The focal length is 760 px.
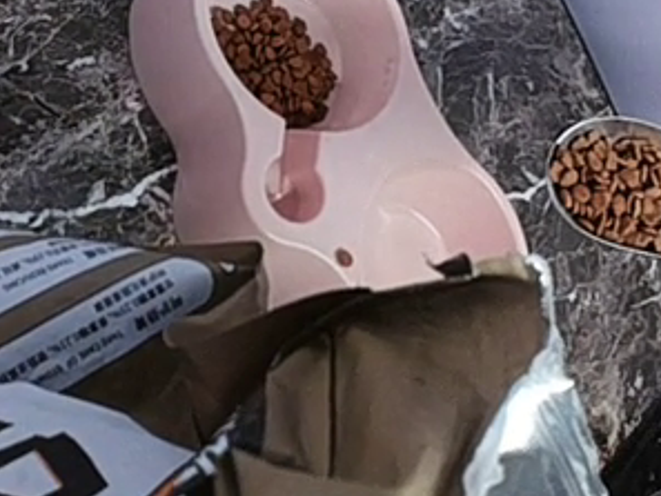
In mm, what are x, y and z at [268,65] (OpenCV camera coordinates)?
(-34, -100, 410)

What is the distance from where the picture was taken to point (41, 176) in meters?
0.344

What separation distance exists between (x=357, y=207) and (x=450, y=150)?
80mm

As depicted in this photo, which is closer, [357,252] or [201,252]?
[201,252]

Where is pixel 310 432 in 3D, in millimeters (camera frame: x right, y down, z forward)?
(-2, 23, 92)

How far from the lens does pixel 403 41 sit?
1.402 ft

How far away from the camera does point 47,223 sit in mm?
343

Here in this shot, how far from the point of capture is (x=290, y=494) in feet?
0.272

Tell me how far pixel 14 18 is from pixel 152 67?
0.076 metres

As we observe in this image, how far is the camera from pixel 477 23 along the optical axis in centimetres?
54.9

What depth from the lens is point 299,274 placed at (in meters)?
0.368

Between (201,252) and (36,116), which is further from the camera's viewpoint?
(36,116)

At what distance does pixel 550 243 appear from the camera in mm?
551

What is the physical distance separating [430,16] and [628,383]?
1.077 ft

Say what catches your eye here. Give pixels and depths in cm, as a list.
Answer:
- bag [32, 437]: 11.3 cm

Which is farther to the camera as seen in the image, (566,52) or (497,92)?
(566,52)

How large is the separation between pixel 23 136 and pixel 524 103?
14.67 inches

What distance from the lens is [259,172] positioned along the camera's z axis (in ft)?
1.164
